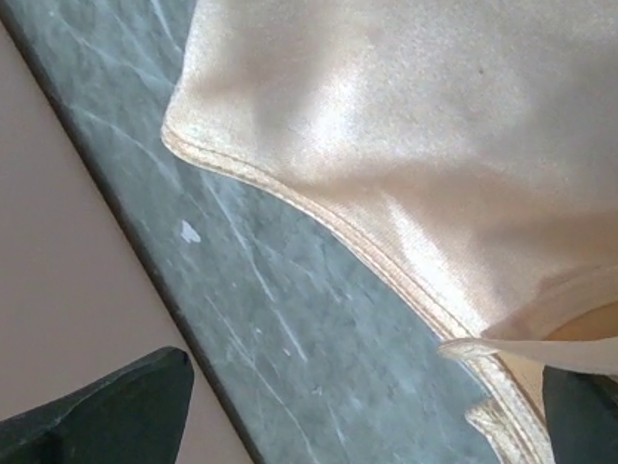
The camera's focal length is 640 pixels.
Estimate depth: the spot at 595,297.
a: 85 mm
b: 37 mm
c: 131 mm
d: 56 mm
c
Estimate depth: the counter at 341,414.
a: 475 mm
b: 868 mm
c: 1587 mm
d: 260 mm
d
Estimate depth: the napkin at 593,88.
a: 219 mm
b: 113 mm
c: 425 mm
d: 58 mm
b
Estimate depth: the spot at 356,215.
a: 81 mm
b: 38 mm
c: 170 mm
d: 359 mm
c
Estimate depth: the spot at 495,220.
a: 1454 mm
b: 141 mm
c: 668 mm
d: 307 mm
b
Estimate depth: the spot at 387,300.
a: 198 mm
b: 67 mm
c: 115 mm
a
Where along the depth axis is the spot at 5,255, counting from the camera?
a: 178 mm
b: 256 mm
c: 368 mm
d: 123 mm
b
How far does the counter at 341,414 sit from the napkin at 593,88?
a: 183 mm
b: 397 mm
c: 84 mm
d: 39 mm
a
